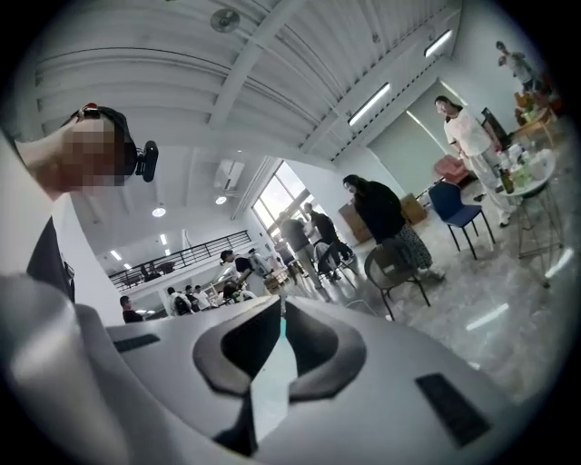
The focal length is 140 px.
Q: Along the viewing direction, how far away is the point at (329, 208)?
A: 442.9 centimeters or so.
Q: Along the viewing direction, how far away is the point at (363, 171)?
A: 348.1 centimeters or so.
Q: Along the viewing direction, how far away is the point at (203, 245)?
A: 598.3 centimeters or so.
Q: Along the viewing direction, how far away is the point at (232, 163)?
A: 486.8 centimeters or so.
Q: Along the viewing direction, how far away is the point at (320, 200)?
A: 456.4 centimeters or so.
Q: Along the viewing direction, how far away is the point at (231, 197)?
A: 714.5 centimeters or so.
